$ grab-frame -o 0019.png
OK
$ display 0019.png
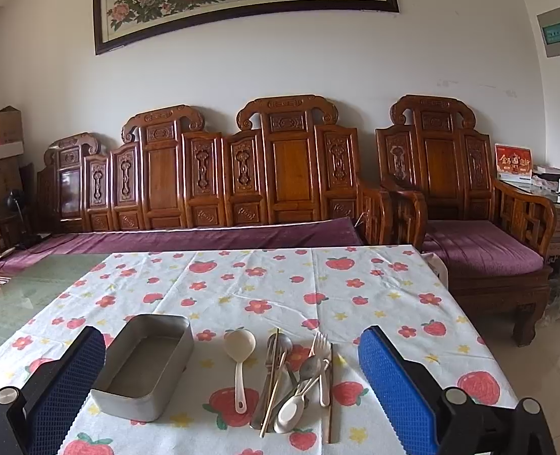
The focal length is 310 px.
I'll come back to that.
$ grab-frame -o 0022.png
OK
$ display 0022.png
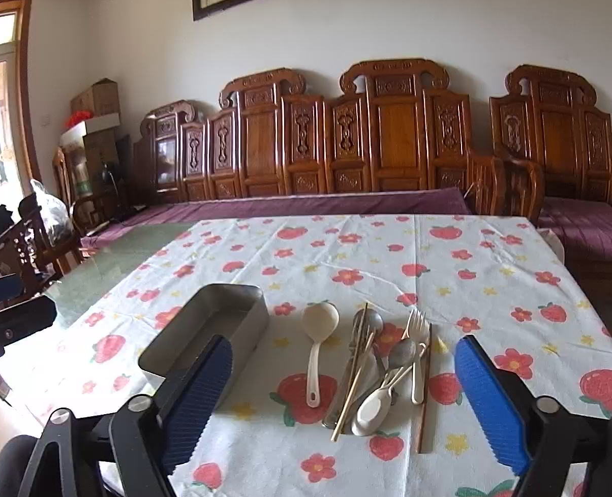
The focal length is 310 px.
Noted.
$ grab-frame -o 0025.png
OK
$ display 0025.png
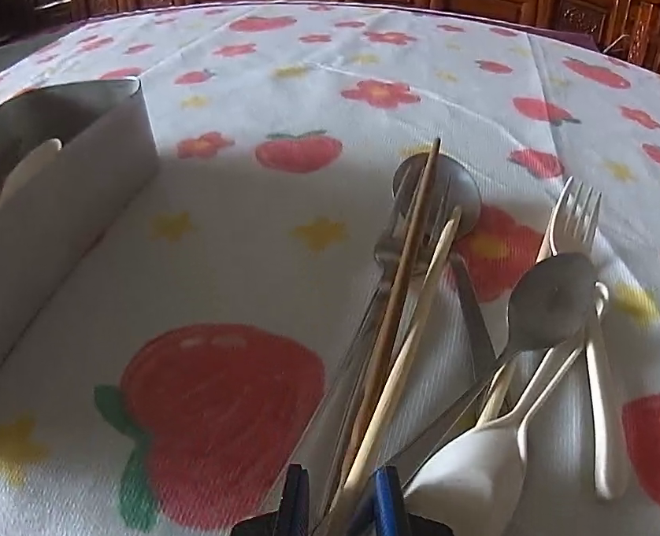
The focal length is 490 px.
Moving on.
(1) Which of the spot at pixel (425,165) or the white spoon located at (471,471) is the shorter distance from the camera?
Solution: The white spoon located at (471,471).
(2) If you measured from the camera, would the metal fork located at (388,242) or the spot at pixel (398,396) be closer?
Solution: The spot at pixel (398,396).
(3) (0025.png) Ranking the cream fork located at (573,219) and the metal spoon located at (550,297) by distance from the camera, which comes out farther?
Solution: The cream fork.
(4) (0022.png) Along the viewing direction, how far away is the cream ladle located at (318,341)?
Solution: About 0.42 meters.
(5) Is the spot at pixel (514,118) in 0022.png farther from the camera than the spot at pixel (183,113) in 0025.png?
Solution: Yes.
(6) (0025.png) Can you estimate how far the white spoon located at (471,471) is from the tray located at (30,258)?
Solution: About 0.18 meters.
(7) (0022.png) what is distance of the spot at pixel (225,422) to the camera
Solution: About 0.32 meters.
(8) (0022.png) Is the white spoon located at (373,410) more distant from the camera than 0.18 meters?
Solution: Yes.
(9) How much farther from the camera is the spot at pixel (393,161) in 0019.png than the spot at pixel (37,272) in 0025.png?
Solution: 1.31 meters.
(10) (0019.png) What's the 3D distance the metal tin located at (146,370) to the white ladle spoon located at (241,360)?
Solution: About 0.16 meters.
